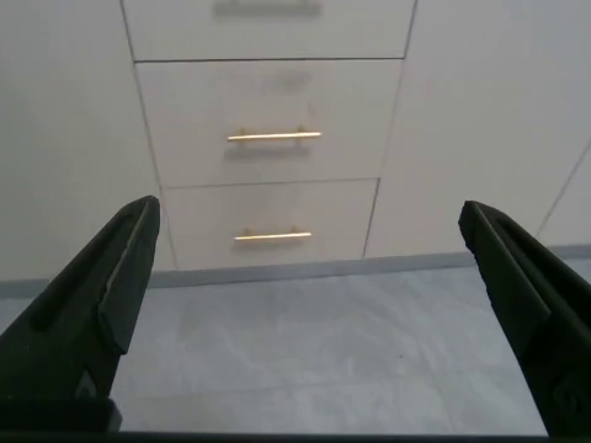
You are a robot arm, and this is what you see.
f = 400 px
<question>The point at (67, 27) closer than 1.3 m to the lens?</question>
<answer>Yes</answer>
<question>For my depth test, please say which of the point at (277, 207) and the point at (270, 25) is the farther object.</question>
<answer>point at (277, 207)</answer>
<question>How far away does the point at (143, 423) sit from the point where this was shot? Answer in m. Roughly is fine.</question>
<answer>0.71</answer>
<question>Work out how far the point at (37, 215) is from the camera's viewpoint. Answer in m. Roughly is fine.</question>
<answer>0.74</answer>
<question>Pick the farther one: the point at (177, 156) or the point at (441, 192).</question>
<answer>point at (441, 192)</answer>
